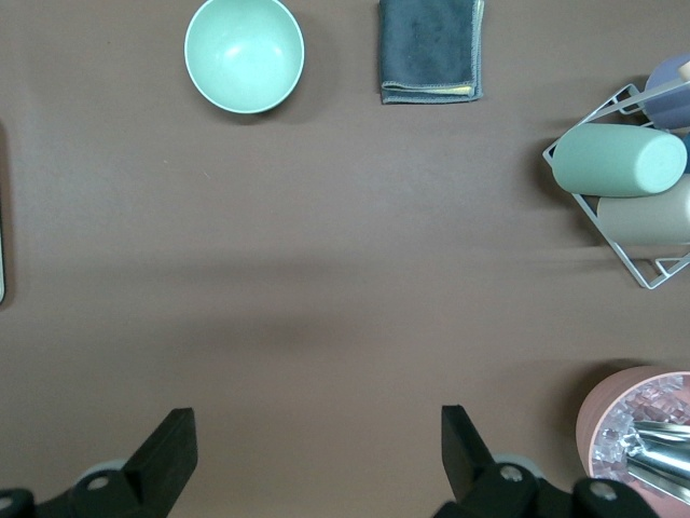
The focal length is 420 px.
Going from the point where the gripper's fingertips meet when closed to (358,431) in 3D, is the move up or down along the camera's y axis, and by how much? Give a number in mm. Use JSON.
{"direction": "down", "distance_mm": 173}

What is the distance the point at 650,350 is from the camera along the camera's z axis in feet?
1.796

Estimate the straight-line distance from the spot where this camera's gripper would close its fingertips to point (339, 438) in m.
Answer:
0.445

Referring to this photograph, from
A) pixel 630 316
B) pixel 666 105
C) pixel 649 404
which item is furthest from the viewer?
pixel 630 316

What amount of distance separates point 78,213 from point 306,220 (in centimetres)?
30.1

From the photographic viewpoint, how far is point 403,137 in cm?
52.5

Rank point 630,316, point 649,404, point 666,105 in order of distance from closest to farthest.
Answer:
1. point 666,105
2. point 649,404
3. point 630,316

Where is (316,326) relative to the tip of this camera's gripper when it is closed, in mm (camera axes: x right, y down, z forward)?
(-31, 27, 389)

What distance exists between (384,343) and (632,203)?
1.066 feet

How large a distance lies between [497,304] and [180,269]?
0.419 metres

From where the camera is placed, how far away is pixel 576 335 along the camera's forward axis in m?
0.547

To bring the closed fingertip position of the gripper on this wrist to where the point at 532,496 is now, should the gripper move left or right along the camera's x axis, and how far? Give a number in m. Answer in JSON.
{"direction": "right", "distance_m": 0.054}

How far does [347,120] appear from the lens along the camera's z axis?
0.524m

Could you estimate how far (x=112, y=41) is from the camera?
20.42 inches

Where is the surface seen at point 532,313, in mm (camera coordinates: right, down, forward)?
(242, 69, 546)

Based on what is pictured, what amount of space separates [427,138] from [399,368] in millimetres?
301

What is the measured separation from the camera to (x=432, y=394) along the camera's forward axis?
560 millimetres

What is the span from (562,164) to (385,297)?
0.848ft

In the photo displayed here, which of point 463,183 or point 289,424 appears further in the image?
point 289,424

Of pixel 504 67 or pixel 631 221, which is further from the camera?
pixel 504 67

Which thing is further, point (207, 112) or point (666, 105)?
point (207, 112)

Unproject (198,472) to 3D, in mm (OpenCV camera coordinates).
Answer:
(-208, 295, 578)

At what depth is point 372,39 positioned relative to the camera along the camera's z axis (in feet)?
1.687

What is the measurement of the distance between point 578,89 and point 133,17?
56.2 cm

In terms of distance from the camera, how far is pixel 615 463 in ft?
1.680

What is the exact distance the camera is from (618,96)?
1.686 ft

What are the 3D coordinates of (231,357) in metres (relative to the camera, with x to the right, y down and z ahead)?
(-0.157, 0.130, 0.560)
